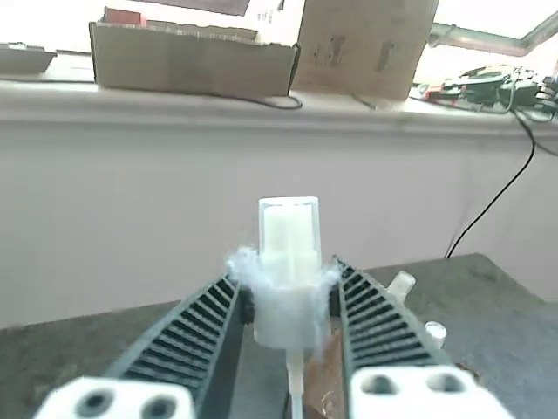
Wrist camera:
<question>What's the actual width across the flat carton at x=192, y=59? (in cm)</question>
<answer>5.0 cm</answer>
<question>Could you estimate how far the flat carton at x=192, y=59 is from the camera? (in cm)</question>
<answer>34.7 cm</answer>
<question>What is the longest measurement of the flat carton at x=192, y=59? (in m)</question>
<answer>0.177 m</answer>
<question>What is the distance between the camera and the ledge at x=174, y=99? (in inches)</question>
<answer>14.2 in</answer>
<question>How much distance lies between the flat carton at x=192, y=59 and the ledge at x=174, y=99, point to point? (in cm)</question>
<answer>3.8 cm</answer>
